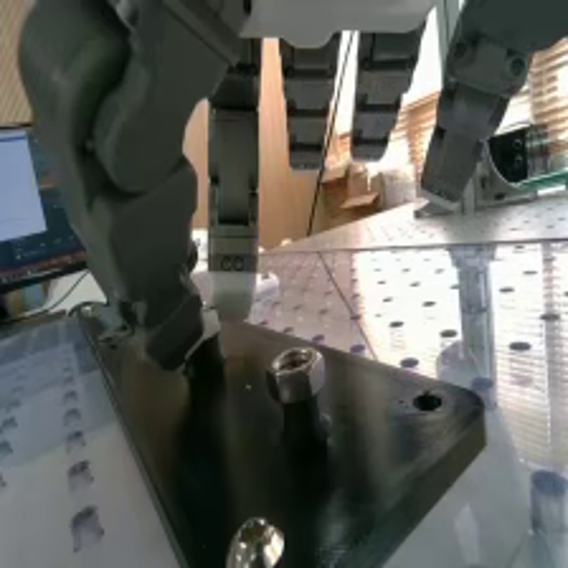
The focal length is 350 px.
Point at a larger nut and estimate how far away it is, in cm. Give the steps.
Position in the image: (297, 376)
Endpoints: (267, 376), (323, 376)
Size in pixels = 323 - 267 = 56 px
True size ≈ 1.3 cm
Depth = focal length × true size / size in pixels = 350 × 1.3 / 56 = 8.1 cm
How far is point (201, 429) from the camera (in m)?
0.098
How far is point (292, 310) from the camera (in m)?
0.210
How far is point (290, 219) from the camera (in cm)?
325.6
